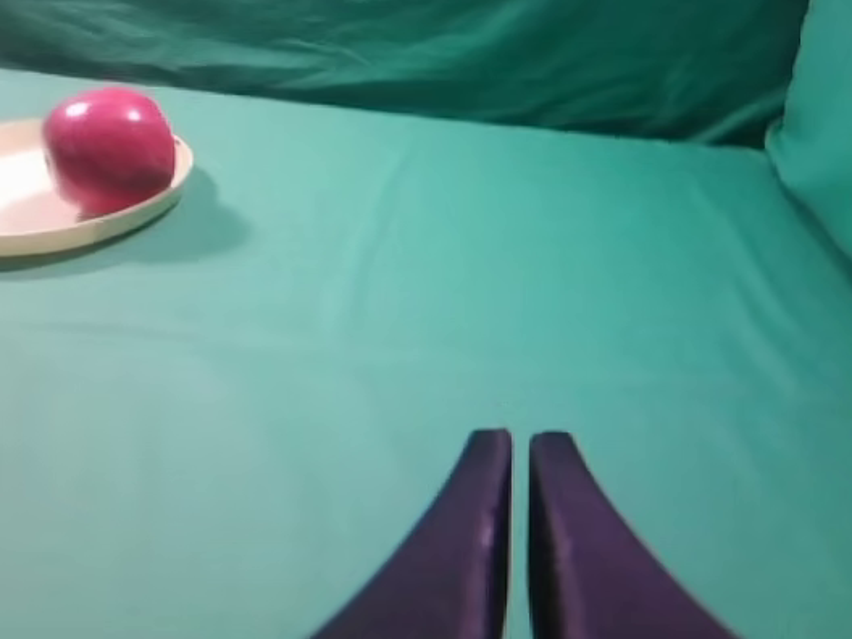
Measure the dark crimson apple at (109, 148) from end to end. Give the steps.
True size ≈ 7.3 cm
Edge pixels: (91, 91), (129, 206)
Size in pixels = √((129 − 91)² + (206 − 91)²) = 121 px
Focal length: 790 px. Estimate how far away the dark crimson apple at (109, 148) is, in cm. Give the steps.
Depth = focal length × true size ÷ size in pixels = 790 × 7.3 ÷ 121 = 47.7 cm
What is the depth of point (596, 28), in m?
0.71
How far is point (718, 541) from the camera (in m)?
0.33
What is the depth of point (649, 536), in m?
0.33
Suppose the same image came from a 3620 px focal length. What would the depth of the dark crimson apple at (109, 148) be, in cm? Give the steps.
Depth = focal length × true size ÷ size in pixels = 3620 × 7.3 ÷ 121 = 218.4 cm
